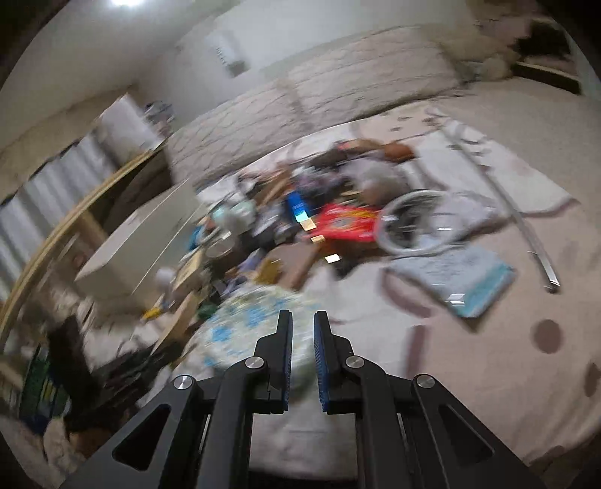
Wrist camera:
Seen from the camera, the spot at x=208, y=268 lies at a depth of 11 inches.
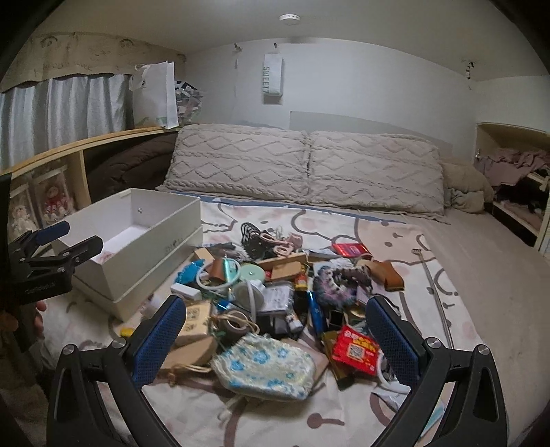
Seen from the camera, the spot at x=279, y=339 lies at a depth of 11 inches.
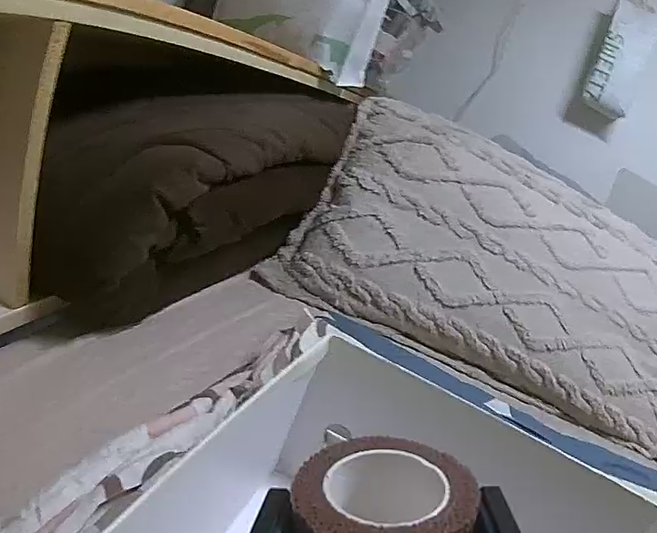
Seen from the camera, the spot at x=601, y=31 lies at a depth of 40 inches.
